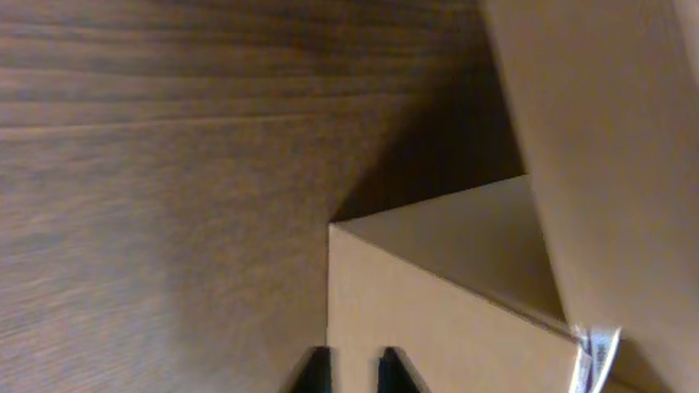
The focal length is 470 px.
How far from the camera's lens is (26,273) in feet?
0.409

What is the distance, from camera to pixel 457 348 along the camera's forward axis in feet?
0.460

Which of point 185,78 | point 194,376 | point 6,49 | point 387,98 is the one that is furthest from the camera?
point 387,98

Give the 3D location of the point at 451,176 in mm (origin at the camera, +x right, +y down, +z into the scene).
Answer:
(48, -9, 220)

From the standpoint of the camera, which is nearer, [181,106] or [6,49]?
[6,49]

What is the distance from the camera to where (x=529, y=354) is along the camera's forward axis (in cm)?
12.0

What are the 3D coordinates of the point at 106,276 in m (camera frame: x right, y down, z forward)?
(-0.070, 0.023, 0.137)

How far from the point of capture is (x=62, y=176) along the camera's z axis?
124 mm

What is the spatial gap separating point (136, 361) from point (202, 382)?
0.086ft

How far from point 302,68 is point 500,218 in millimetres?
97

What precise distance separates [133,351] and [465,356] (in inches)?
4.04

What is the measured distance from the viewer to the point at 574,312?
0.370 ft

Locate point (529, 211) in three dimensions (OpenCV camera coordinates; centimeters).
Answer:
(7.6, 0.6, 19.5)

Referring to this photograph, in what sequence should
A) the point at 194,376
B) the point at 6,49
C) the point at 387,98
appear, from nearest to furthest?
the point at 6,49, the point at 194,376, the point at 387,98

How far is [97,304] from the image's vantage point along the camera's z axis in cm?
13.7

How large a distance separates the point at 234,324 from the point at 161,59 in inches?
3.60

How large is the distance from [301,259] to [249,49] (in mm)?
77

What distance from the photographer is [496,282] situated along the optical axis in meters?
0.137

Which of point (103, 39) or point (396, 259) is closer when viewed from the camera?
point (103, 39)

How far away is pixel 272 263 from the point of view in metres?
0.171

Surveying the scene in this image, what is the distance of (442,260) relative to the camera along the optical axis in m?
0.151

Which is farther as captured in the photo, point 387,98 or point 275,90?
point 387,98

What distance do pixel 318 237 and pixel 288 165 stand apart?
32 mm
